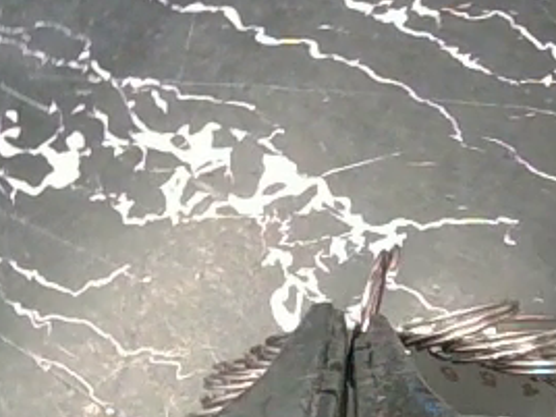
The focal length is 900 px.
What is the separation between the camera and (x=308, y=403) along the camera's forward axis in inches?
3.87

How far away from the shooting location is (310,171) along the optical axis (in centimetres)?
33.5

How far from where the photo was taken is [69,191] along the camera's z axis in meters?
0.344

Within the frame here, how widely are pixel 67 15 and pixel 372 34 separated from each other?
0.427 feet

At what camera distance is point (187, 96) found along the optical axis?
0.361 m

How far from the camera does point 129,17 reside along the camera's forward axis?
15.18 inches

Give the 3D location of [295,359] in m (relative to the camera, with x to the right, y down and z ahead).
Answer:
(0.003, 0.019, 0.115)

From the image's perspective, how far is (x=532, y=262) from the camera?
0.305 meters

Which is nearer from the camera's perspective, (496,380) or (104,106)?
(496,380)

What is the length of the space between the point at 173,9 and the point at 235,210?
0.105 metres

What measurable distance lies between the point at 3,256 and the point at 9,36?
106mm

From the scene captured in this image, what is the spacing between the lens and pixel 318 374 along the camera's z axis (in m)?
0.108

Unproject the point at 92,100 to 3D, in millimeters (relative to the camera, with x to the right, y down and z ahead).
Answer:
(-73, -43, 366)

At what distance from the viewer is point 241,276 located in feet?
1.039

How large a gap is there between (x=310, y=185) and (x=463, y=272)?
66 mm

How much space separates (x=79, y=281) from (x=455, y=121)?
150mm

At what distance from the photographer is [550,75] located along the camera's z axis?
343 mm

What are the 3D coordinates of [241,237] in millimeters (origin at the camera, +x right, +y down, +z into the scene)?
(-12, 11, 325)

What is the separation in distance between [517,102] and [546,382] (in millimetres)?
213
